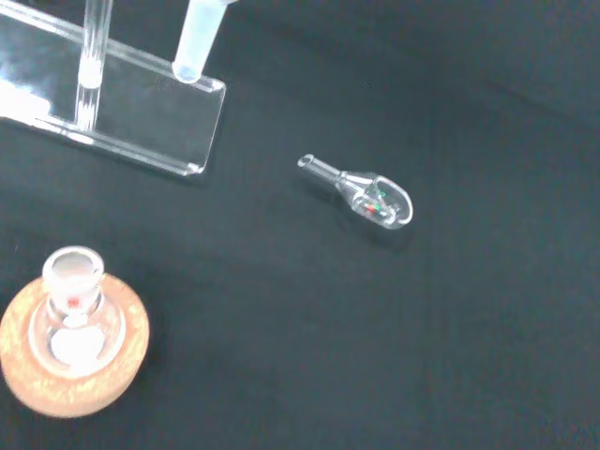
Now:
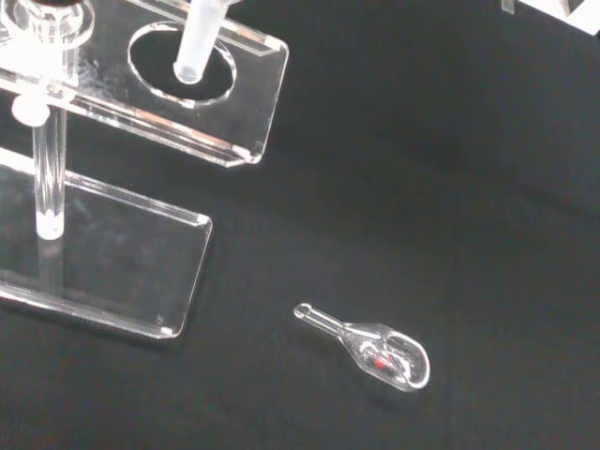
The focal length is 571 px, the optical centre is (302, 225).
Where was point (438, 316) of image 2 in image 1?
[419, 178]
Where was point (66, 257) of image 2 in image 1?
[103, 104]
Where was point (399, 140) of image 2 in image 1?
[386, 36]
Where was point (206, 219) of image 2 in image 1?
[220, 86]
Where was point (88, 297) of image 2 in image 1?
[124, 137]
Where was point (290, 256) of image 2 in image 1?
[292, 121]
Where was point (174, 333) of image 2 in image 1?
[199, 168]
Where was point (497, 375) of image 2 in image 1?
[469, 226]
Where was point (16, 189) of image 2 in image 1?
[57, 48]
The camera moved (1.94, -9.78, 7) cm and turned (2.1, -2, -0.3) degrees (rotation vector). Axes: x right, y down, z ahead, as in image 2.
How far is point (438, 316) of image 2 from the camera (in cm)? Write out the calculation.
In image 1: (419, 178)
Lens distortion: small
Without the rotation = (419, 178) rotated by (-2.1, 2, 0.3) degrees = (440, 199)
Shift in y = 199 - 316 = -117 px
Pixels from centre = 199 - 225 = -26 px
Depth = (focal length * move down - pixels from centre * move ahead) / shift = (571 * (-9.78) - (-26) * 7) / (-117) = (-5584.38 - (-182)) / (-117) = -5402.38 / (-117) = 46.2 cm
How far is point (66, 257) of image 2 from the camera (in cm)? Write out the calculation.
In image 1: (103, 104)
Lens distortion: small
Without the rotation = (103, 104) rotated by (-2.1, 2, 0.3) degrees = (127, 126)
Shift in y = 126 - 257 = -131 px
Pixels from centre = 126 - 225 = -99 px
Depth = (focal length * move down - pixels from centre * move ahead) / shift = (571 * (-9.78) - (-99) * 7) / (-131) = (-5584.38 - (-693)) / (-131) = -4891.38 / (-131) = 37.3 cm
